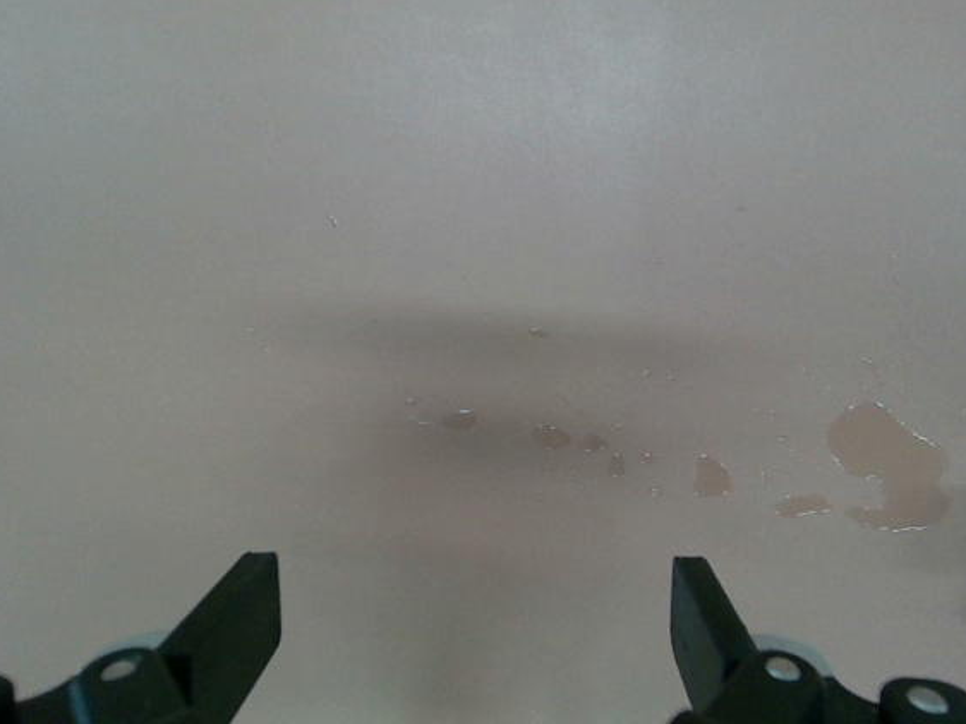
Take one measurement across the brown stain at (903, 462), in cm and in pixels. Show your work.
Real size: about 7.1 cm
Edges: (857, 476), (944, 451)
Apparent size = sqrt((944 - 857)^2 + (476 - 451)^2) = 91 px
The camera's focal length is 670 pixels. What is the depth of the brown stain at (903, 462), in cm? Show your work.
Distance = focal length * real size / apparent size = 670 * 7.1 / 91 = 52.3 cm
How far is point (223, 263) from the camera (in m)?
0.518
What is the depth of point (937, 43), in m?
0.469
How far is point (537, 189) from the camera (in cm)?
49.8
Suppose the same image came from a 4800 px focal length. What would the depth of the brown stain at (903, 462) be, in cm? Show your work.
Distance = focal length * real size / apparent size = 4800 * 7.1 / 91 = 374.5 cm
